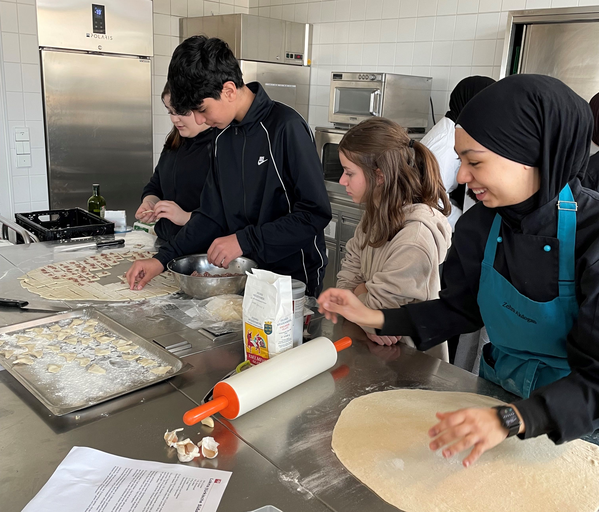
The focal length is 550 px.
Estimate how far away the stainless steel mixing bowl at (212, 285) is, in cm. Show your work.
Opposite edges: (169, 270), (256, 265)
Real size ~ 27.3 cm
Apparent size = sqrt((256 - 169)**2 + (270 - 265)**2) = 87 px
Distance from the camera = focal length * real size / apparent size = 550 * 27.3 / 87 = 172.6 cm
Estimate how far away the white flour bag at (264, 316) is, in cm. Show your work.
Opposite edges: (256, 268), (256, 365)
Real size ~ 21.4 cm
Apparent size = 365 - 268 = 97 px
Distance from the camera = focal length * real size / apparent size = 550 * 21.4 / 97 = 121.3 cm
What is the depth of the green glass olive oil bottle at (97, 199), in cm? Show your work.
Opposite edges: (98, 184), (95, 214)
Real size ~ 16.0 cm
Apparent size = sqrt((98 - 95)**2 + (214 - 184)**2) = 30 px
Distance from the camera = focal length * real size / apparent size = 550 * 16.0 / 30 = 293.3 cm
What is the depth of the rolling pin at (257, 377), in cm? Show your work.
Opposite edges: (184, 422), (350, 338)
Real size ~ 38.2 cm
Apparent size = sqrt((350 - 184)**2 + (422 - 338)**2) = 186 px
Distance from the camera = focal length * real size / apparent size = 550 * 38.2 / 186 = 113.0 cm
